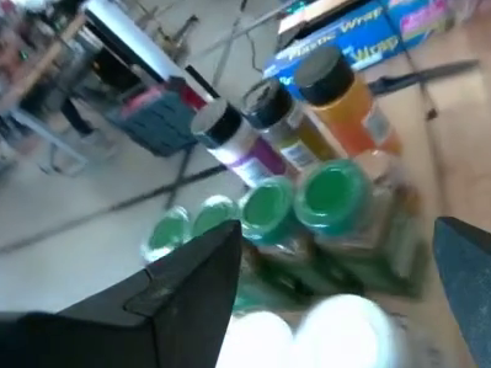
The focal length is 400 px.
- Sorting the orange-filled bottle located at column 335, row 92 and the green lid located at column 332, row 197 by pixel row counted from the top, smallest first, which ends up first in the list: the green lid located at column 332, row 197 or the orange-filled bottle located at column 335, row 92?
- The orange-filled bottle
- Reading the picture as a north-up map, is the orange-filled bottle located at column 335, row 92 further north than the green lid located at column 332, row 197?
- Yes
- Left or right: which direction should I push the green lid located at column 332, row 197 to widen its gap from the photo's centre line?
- Right
